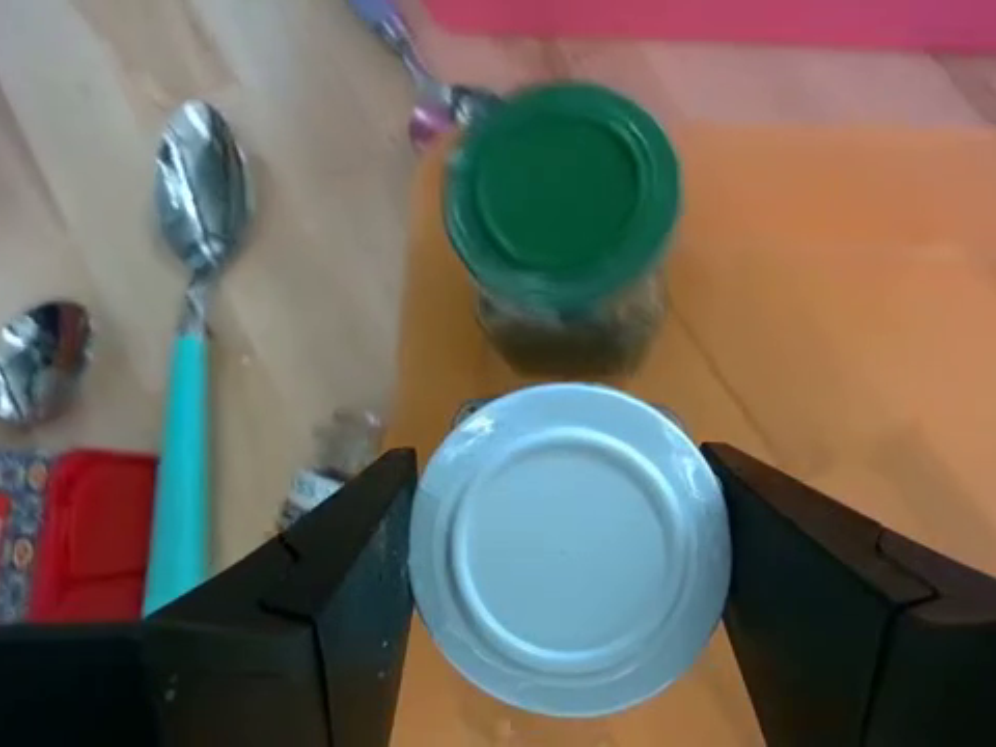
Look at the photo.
**Question:** Robot, how far up or down in your own frame do you need to shift to line up with the green-lidded jar at pixel (563, 208)?
A) down: 1.6 in
B) up: 1.6 in
**Answer:** B)

**Question:** Q: lateral offset of the round white lid at pixel (569, 544) from the end effector's fingertips.
**Answer:** Left: 0.1 in

**Question:** Measured only along the gripper's pointing direction, how far away from the fingertips is the green-lidded jar at pixel (563, 208)?
A) 0.4 in
B) 1.1 in
C) 0.6 in
**Answer:** B)

